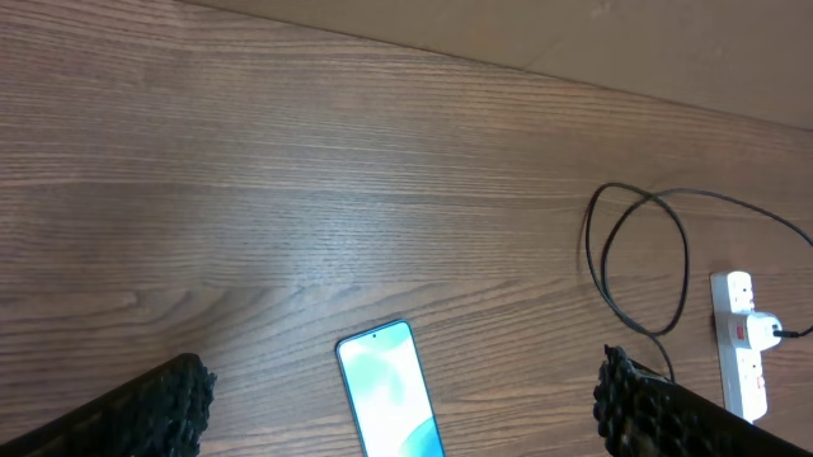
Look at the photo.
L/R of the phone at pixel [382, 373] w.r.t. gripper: left
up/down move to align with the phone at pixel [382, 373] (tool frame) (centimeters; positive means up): -22.3
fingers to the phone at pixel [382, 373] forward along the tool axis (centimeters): 22.0
